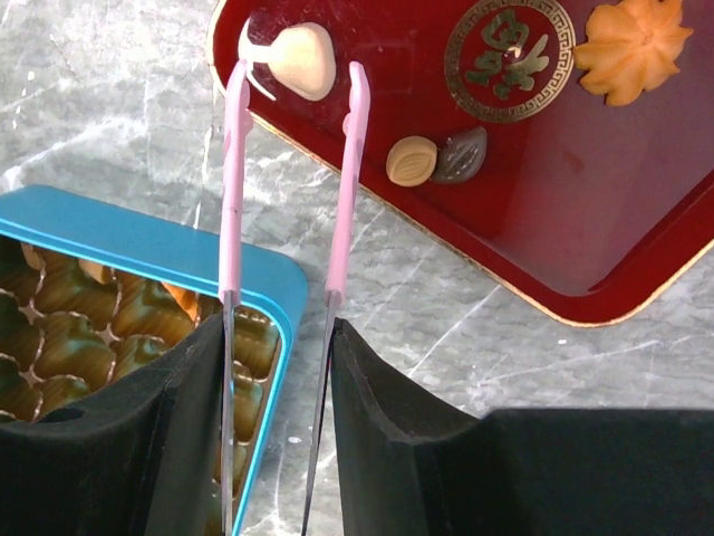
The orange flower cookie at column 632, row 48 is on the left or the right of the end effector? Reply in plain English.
Measured against the claw, the orange flower cookie at column 632, row 48 lies right.
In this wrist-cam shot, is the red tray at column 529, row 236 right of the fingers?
yes
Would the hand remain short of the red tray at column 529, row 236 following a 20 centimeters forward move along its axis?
no
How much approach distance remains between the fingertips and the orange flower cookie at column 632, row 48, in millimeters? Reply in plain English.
Looking down the gripper's axis, the fingertips are behind the orange flower cookie at column 632, row 48 by 112 millimeters.
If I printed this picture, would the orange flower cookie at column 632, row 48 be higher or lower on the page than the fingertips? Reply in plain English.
The orange flower cookie at column 632, row 48 is higher in the picture.
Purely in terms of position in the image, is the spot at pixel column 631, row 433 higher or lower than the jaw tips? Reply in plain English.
In the image, the spot at pixel column 631, row 433 appears lower than the jaw tips.
